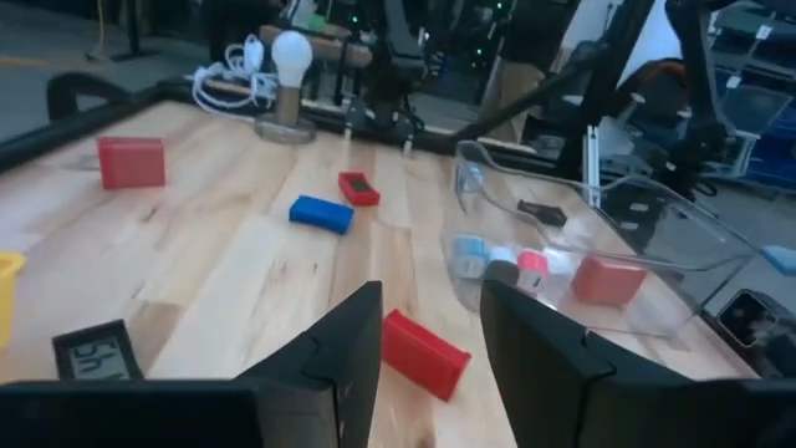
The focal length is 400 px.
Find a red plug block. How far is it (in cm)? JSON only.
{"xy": [131, 154], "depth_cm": 39.7}
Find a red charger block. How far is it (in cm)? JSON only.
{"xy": [429, 361], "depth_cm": 26.6}
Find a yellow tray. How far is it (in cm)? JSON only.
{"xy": [13, 260], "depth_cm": 21.5}
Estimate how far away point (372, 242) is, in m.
0.43
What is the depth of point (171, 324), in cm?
27.5
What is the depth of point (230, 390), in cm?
3.4
